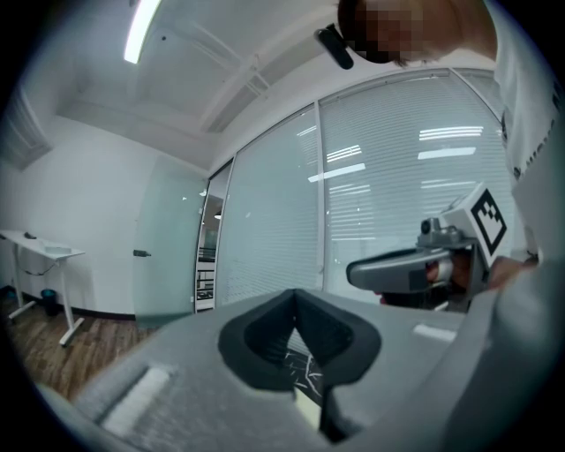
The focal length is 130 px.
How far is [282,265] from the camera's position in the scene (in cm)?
73.8

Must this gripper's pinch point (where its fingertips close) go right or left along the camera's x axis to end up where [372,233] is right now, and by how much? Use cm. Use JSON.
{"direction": "right", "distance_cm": 34.9}

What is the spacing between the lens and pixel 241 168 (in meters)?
1.271

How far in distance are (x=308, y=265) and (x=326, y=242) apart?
0.144 m

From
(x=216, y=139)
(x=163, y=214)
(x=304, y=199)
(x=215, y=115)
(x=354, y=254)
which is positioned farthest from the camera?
(x=216, y=139)

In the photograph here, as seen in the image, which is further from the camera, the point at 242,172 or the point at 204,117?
the point at 204,117

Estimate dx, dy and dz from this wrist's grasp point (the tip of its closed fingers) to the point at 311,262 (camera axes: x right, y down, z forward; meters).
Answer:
(0.109, 0.132, 0.522)

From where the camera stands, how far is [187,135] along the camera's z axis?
5.845 ft

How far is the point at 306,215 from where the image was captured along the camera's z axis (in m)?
0.699

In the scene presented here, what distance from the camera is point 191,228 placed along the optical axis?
5.756ft

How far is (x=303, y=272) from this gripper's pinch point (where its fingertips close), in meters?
0.575

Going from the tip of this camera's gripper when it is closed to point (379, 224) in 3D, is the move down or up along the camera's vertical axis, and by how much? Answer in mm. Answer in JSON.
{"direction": "up", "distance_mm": 53}

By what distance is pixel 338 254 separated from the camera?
0.569m

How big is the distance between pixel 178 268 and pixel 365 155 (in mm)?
2382

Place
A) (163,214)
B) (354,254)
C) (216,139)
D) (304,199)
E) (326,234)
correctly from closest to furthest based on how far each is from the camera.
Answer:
(354,254)
(326,234)
(304,199)
(163,214)
(216,139)

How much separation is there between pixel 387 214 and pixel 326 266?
0.350 meters

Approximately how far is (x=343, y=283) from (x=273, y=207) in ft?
1.994

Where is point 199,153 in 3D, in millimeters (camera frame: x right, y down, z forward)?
(-1584, -1290, 1980)

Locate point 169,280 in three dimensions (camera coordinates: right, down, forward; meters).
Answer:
(-1.627, 0.775, 1.422)

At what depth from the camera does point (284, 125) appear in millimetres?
986

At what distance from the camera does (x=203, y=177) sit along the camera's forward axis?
6.363 ft

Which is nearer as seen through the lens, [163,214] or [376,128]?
[376,128]

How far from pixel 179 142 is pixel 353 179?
2.677 meters

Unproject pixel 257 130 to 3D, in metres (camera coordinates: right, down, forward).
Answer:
(-0.315, -1.002, 1.224)

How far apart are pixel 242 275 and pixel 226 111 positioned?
104.66 inches

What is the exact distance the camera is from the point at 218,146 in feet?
6.757

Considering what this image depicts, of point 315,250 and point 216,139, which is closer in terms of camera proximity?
point 315,250
